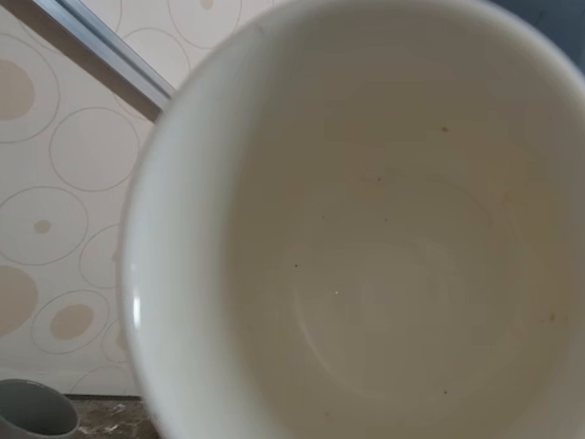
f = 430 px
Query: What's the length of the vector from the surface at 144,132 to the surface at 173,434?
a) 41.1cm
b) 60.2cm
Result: b)
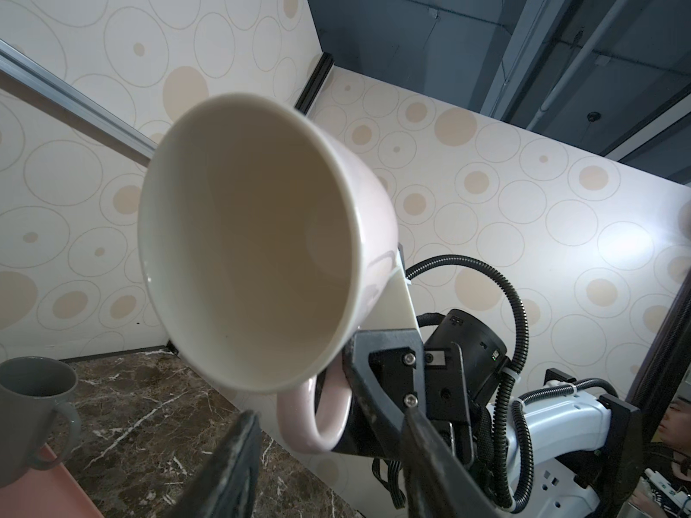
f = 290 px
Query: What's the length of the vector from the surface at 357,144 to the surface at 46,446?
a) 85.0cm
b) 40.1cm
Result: a)
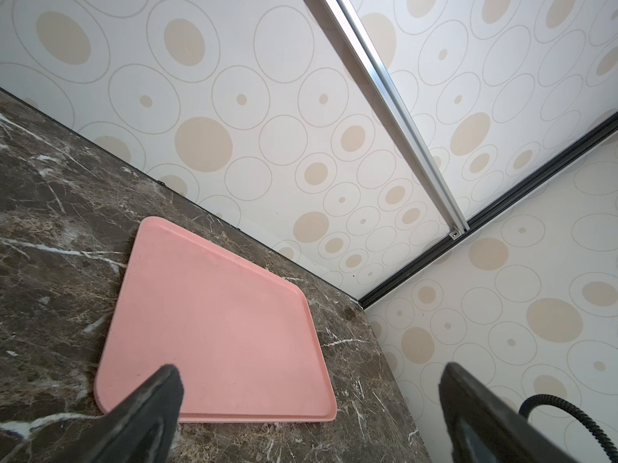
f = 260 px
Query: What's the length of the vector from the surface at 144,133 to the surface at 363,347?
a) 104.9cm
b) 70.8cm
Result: b)
